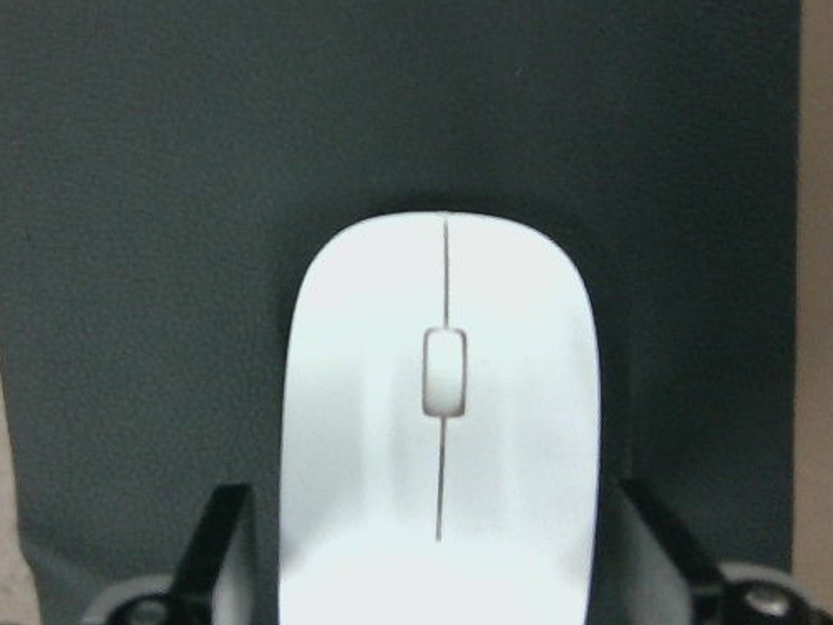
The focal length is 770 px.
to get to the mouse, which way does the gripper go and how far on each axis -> The mouse is 0.1 cm right, 2.2 cm up and 1.6 cm back.
